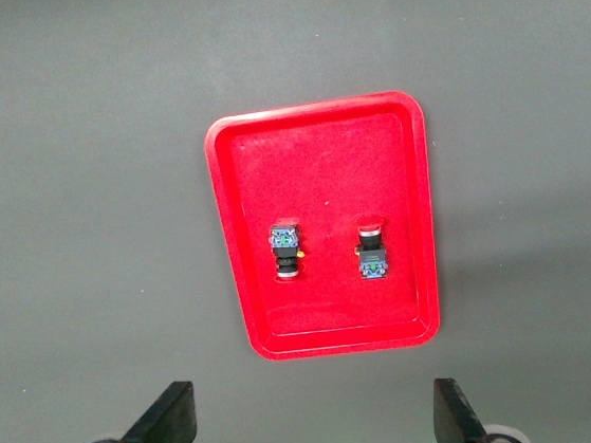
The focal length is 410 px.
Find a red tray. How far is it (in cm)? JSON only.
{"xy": [322, 167], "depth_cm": 52.8}
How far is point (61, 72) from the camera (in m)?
0.505
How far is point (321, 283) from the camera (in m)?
0.578
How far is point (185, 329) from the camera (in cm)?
60.9
